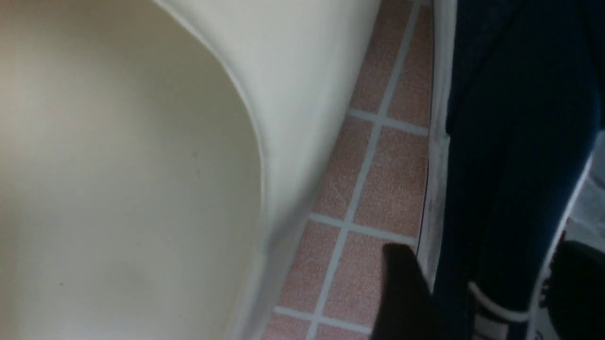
**Question:** distance camera pixel (16,165)
Use inches.
**Answer:** 5.3 inches

**Question:** Checking: how far is pixel (16,165) from pixel (128,65) (inches)?
**Answer:** 1.8 inches

**Question:** What's the distance from my viewpoint to pixel (81,208) (inches)?
**Answer:** 5.8 inches

**Question:** Checking: how far is pixel (128,65) from my camera right now (inches)?
**Answer:** 5.4 inches

**Question:** how far away is pixel (95,141) from the camera in this shot
Use inches.
**Answer:** 5.6 inches

**Question:** How far is pixel (91,149) from me, looking through this camera (inches)?
**Answer:** 5.6 inches

